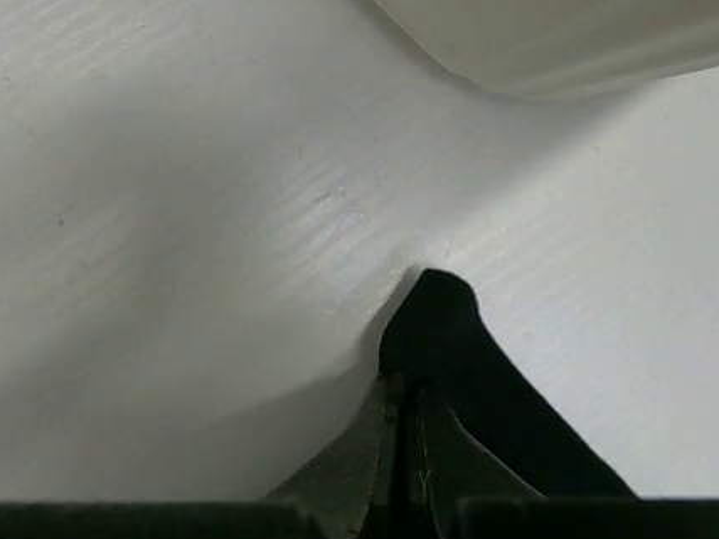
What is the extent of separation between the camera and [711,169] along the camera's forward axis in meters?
0.171

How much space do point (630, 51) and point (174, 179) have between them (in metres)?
0.093

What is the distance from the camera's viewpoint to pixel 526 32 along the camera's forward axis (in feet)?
0.361

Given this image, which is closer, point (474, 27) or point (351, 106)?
point (474, 27)

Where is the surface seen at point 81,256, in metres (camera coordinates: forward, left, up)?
(0.140, 0.057, 0.002)

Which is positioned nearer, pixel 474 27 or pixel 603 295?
pixel 474 27

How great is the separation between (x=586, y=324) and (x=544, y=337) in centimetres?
1.2

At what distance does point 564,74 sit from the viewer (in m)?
0.119

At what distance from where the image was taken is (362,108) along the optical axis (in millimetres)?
151

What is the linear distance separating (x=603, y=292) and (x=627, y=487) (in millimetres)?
53

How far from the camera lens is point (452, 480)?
0.084 metres

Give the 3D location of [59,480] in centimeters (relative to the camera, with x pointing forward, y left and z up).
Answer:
(14.1, 6.3, -4.5)

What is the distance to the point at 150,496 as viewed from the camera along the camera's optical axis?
0.144 meters

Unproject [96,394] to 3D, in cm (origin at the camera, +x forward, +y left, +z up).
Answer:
(14.2, 5.5, -2.7)

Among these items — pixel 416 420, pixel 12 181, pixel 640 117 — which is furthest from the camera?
pixel 640 117

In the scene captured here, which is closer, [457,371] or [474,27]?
[474,27]

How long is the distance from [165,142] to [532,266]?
9.0 centimetres

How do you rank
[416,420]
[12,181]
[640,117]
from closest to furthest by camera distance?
[416,420] < [12,181] < [640,117]

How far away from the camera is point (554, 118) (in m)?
0.160

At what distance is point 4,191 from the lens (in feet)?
0.449

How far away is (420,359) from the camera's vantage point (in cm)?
14.8

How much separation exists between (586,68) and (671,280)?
82 mm

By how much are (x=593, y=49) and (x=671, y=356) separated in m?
0.101
